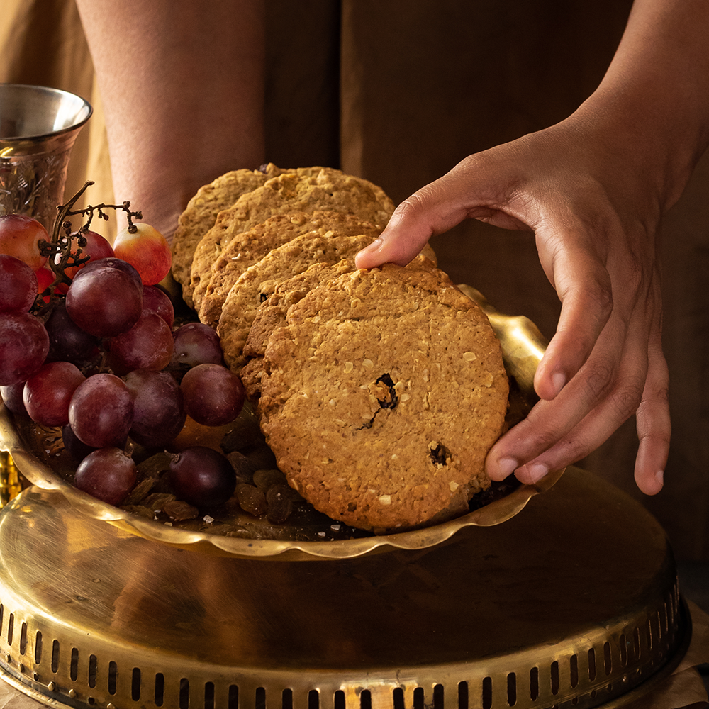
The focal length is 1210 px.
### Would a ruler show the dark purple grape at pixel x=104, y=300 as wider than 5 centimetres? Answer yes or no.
no

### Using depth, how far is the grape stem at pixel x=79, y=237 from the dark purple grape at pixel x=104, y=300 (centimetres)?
Best guess: 3.5 centimetres.

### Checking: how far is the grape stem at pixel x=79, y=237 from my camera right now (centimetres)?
The grape stem at pixel x=79, y=237 sits about 43.6 centimetres away.

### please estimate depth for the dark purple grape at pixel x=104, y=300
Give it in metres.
0.415 metres.

